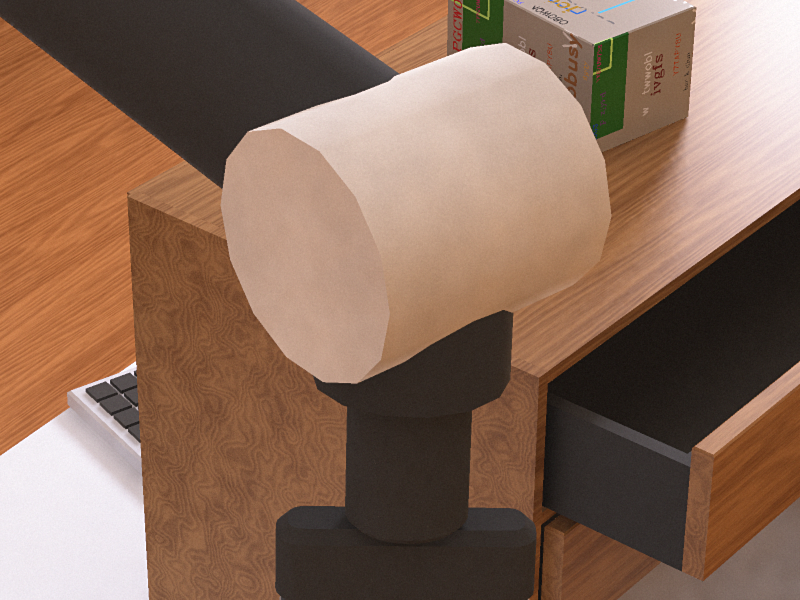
Quick one: point (102, 505) nearer the lens than point (753, 532)? Answer yes or no. -> No.
Of the two, the box at (596, 54) and point (337, 48), which is closest to the camera? -> Point (337, 48).
Compute the depth difference, point (132, 497) minus point (729, 500). -> About 0.50 meters.
